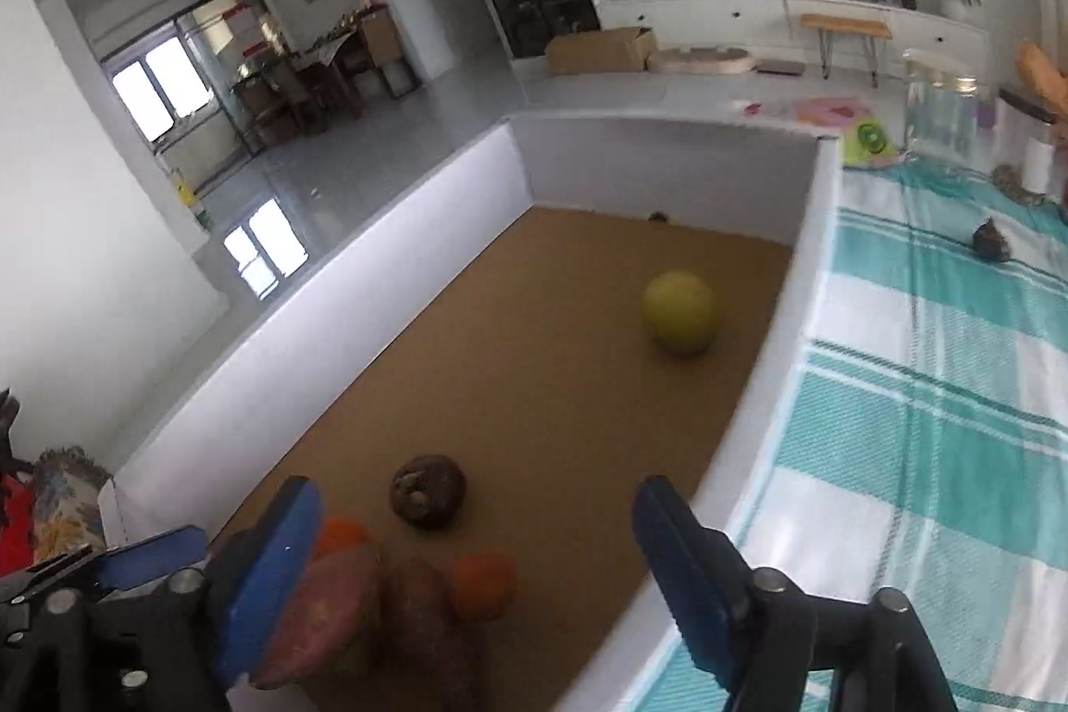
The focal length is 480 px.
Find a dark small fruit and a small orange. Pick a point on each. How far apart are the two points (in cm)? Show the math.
Dark small fruit: pixel (430, 488), depth ~ 24.5 cm
Small orange: pixel (482, 580), depth ~ 19.5 cm
Offset in the image plane ~ 4.0 cm
Depth offset = 24.5 - 19.5 = 5.0 cm
Total distance = sqrt(offset in the image plane**2 + depth offset**2) = sqrt(4.0**2 + 5.0**2) = 6.4 cm
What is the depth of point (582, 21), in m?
2.451
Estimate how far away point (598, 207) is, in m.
0.411
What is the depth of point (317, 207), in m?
2.509
